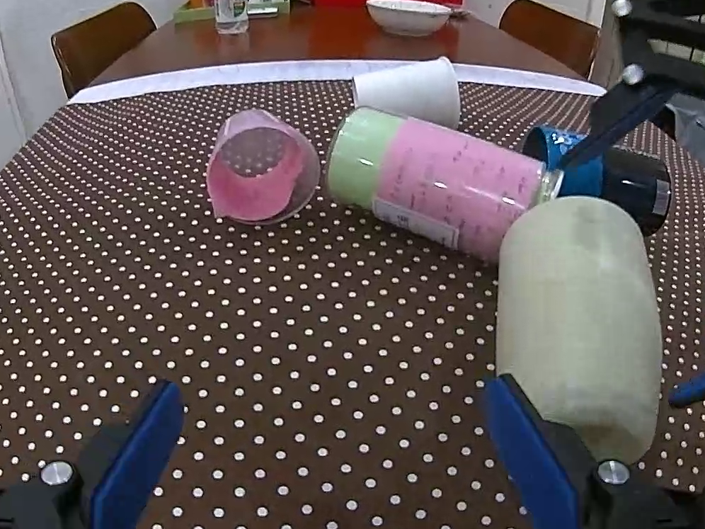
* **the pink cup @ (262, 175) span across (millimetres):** 70
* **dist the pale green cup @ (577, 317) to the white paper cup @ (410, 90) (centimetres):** 27.3
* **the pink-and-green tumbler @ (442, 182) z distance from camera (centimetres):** 22.9
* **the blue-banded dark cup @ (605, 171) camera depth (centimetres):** 24.6
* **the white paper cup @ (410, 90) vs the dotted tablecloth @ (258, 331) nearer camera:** dotted tablecloth
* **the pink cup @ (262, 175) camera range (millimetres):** 273
